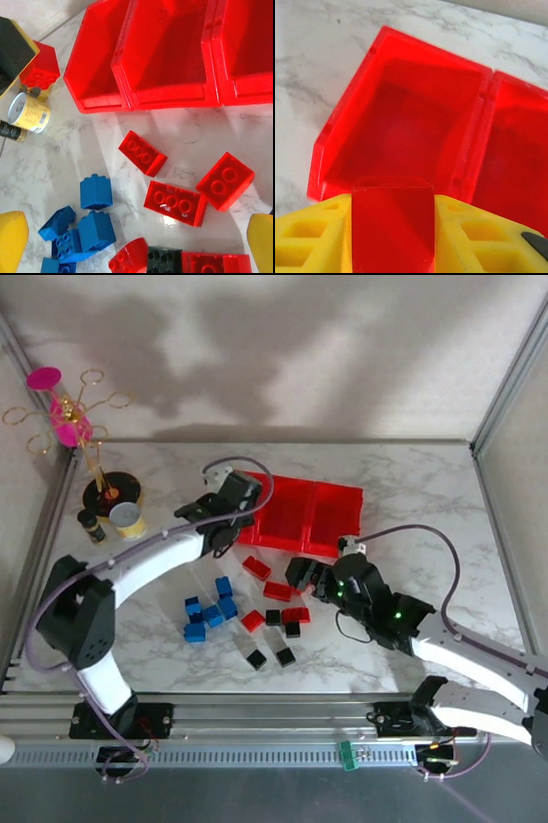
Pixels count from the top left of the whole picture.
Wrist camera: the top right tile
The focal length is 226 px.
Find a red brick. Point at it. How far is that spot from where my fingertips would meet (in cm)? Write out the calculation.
Where the fingertips would meet: at (393, 207), depth ≈ 9.5 cm
Red brick: at (392, 230), depth ≈ 8.5 cm
Forward = object depth - fingertip depth = 8.5 - 9.5 = -1.0 cm
Right of the fingertips ≈ -0.1 cm
Down from the fingertips ≈ 0.5 cm
Distance = √(forward² + right² + down²) = √((-1.0)² + (-0.1)² + 0.5²) = 1.1 cm
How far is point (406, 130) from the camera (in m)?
0.274
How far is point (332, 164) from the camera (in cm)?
21.5
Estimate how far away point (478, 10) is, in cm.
36.9
